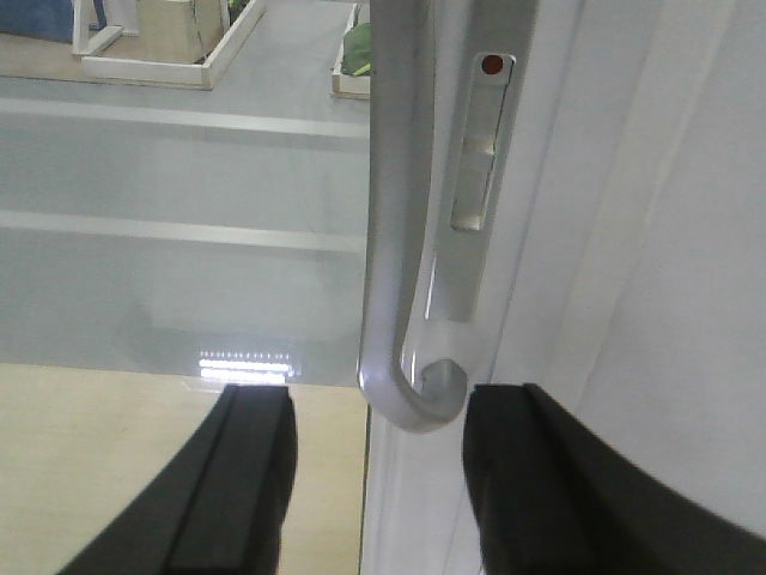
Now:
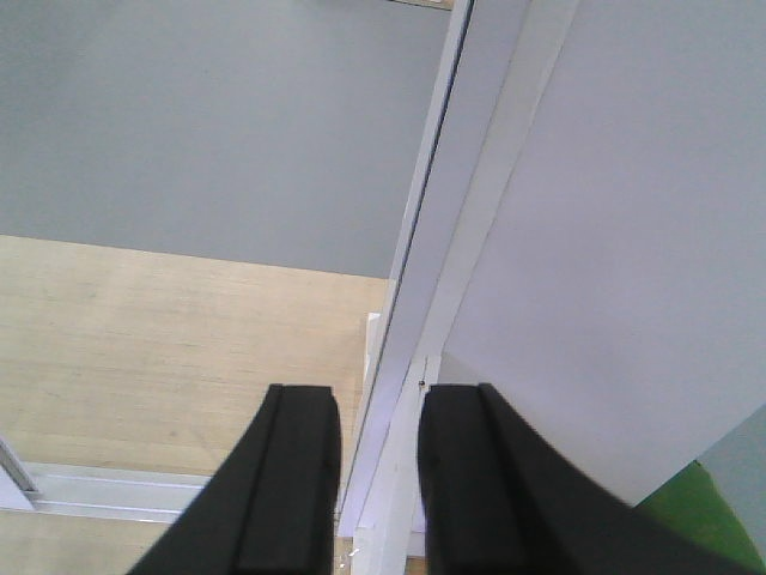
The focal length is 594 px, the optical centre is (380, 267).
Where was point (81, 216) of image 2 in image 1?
[118, 341]
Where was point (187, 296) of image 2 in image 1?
hidden
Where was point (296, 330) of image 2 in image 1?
[343, 461]
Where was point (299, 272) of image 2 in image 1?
[345, 392]
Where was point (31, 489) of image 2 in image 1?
out of view
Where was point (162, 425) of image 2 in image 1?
out of view
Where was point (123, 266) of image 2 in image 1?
[158, 394]
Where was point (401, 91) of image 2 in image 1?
hidden
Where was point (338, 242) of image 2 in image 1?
hidden
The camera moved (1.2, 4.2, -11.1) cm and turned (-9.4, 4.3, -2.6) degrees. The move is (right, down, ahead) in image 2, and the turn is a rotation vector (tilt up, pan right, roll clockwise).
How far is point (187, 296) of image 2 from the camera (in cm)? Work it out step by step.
In image 1: hidden, so can't triangulate
Estimated depth ≈ 135.2 cm
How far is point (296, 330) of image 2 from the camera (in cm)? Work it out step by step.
In image 1: (343, 461)
Lens distortion: small
Without the rotation = (343, 461) rotated by (9.4, -4.3, 2.6) degrees = (294, 356)
Parallax in y = 356 - 330 = 26 px
Pixels from centre = 356 - 267 = 89 px
Depth = (focal length * move down - pixels from centre * move ahead) / parallax = (594 * 4.2 - 89 * (-11.1)) / 26 = (2494.8 - (-987.9)) / 26 = 3482.7 / 26 = 133.9 cm
